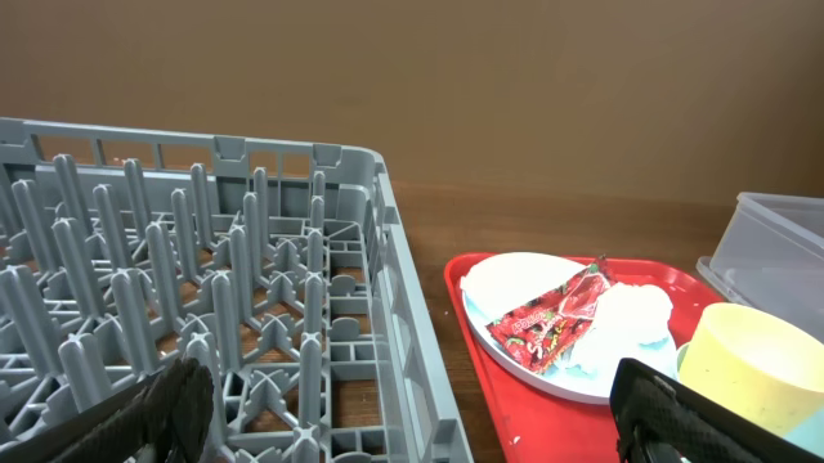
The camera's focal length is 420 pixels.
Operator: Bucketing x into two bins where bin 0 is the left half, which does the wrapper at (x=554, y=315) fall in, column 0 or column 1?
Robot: Column 1
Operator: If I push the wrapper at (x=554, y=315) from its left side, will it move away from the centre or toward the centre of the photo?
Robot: Away from the centre
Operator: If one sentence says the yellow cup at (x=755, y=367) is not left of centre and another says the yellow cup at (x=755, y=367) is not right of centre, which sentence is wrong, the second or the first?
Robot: The second
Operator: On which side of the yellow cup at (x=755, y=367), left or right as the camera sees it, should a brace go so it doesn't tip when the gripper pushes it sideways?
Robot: Right
